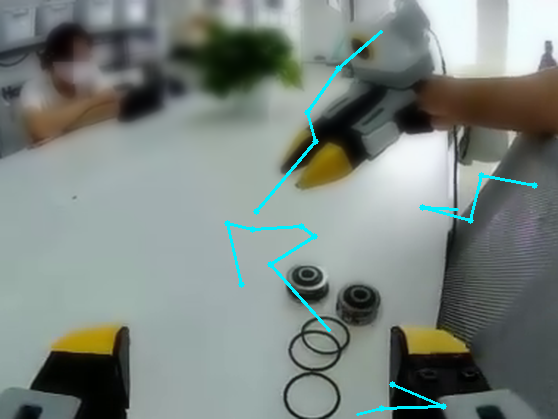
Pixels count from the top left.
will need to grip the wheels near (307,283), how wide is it About 42 millimetres
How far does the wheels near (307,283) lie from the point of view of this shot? About 294 millimetres
